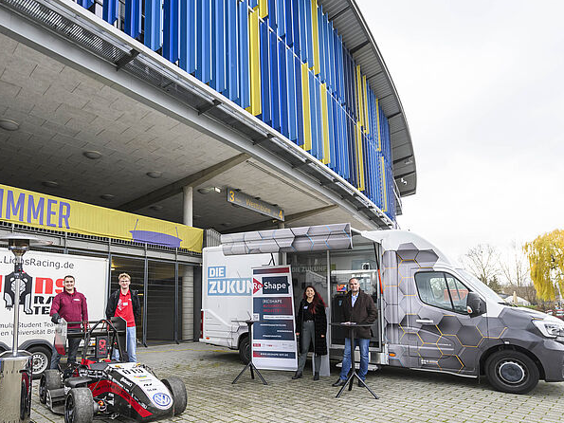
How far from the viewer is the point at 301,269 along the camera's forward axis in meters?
10.0

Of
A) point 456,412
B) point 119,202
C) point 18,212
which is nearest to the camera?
point 456,412

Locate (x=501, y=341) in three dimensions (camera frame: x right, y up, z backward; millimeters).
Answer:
(3548, -2116, -7005)

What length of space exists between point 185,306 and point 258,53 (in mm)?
9749

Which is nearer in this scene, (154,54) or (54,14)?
(54,14)

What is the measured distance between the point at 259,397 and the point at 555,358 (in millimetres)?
4602

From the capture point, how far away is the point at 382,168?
30.5 metres

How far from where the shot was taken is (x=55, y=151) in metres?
14.4

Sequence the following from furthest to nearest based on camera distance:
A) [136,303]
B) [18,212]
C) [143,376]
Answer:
[18,212] → [136,303] → [143,376]

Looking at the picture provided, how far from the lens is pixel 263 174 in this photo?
18.1 metres

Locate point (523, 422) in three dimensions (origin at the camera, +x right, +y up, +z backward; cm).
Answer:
(296, -259, -530)

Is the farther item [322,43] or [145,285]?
[322,43]

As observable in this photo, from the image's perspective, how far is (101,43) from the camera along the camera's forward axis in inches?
391

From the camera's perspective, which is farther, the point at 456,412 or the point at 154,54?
the point at 154,54

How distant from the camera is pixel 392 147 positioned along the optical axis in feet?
126

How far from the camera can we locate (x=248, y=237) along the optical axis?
8692mm

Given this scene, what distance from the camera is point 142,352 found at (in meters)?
12.0

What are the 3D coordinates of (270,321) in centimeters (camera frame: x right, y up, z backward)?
(-23, -210, -806)

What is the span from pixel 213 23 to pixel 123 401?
1213 cm

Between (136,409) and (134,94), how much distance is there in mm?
9067

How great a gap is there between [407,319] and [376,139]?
907 inches

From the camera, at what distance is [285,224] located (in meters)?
25.9

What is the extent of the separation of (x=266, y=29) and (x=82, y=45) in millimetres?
8529
